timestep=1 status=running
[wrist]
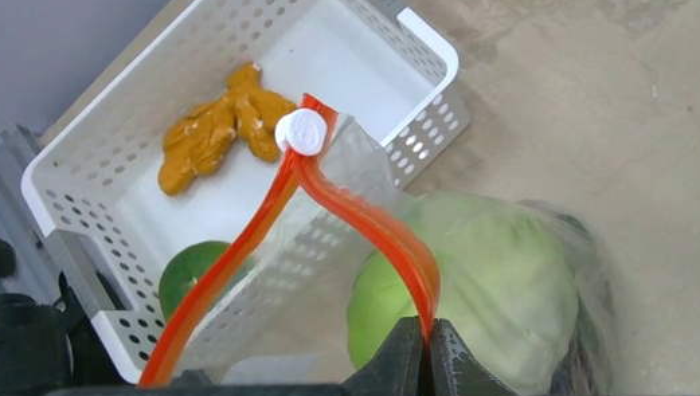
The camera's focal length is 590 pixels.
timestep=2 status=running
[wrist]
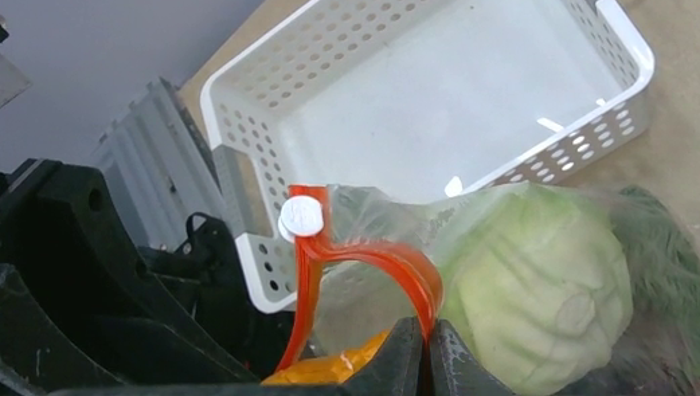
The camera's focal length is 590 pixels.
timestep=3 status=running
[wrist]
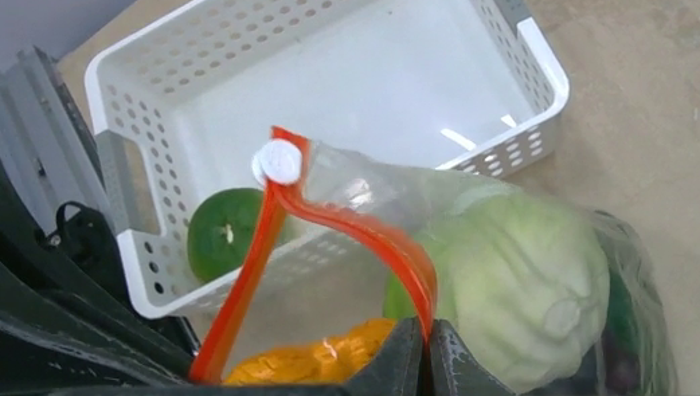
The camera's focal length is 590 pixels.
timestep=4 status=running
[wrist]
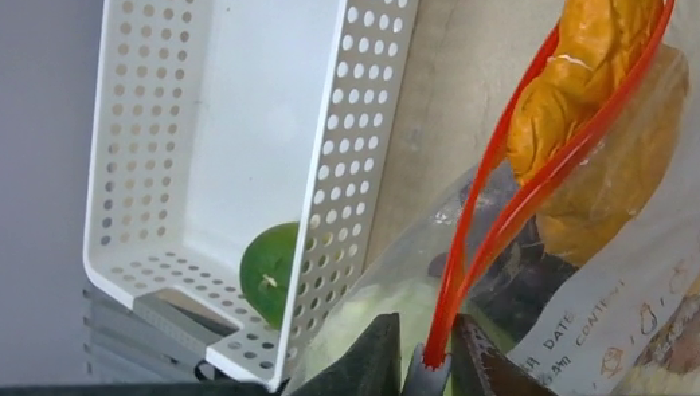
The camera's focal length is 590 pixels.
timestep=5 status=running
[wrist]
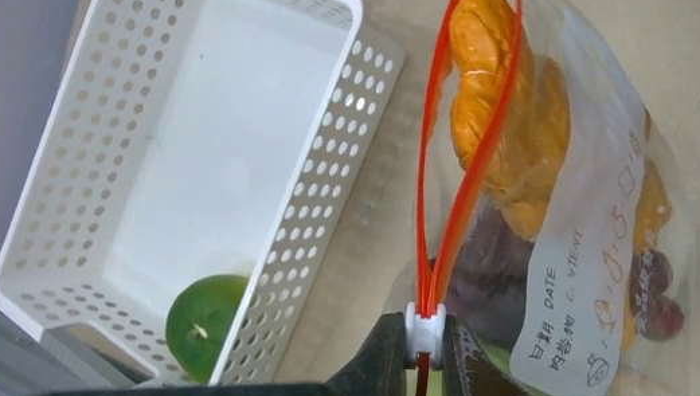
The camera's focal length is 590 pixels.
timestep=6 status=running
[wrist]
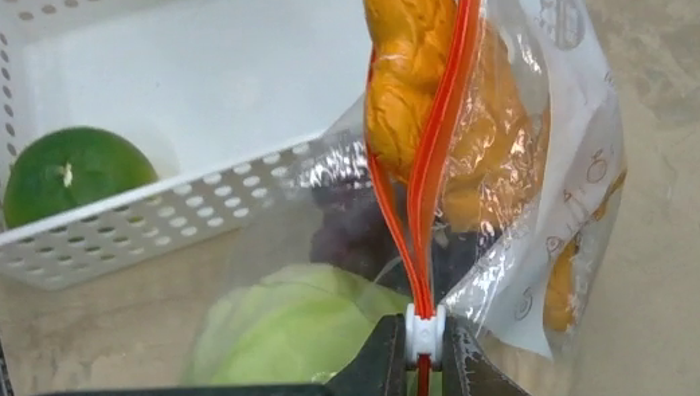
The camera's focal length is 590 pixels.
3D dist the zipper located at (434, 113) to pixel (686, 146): 272 mm
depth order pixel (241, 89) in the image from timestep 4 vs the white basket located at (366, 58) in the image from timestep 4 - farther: pixel (241, 89) in the image from timestep 4
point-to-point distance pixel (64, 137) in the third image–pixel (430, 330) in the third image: 518 mm
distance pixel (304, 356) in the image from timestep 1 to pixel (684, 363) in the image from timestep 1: 260 mm
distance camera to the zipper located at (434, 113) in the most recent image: 150 mm
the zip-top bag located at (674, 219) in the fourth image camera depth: 164 mm
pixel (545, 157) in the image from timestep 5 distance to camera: 170 mm
